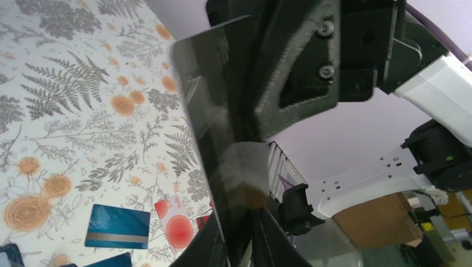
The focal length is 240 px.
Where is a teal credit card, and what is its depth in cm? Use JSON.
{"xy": [118, 225], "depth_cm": 33.4}
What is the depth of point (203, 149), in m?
0.06
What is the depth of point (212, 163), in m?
0.07
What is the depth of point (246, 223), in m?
0.09
